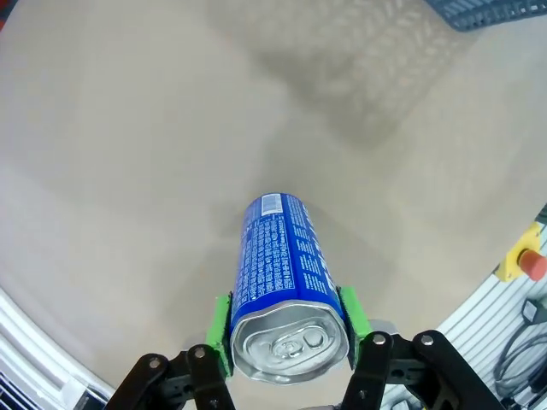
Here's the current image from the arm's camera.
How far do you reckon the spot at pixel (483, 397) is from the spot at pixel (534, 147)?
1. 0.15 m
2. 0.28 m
2.
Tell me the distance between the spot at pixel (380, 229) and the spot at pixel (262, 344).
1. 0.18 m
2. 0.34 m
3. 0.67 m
1.
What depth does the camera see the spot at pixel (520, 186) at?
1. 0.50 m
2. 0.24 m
2.
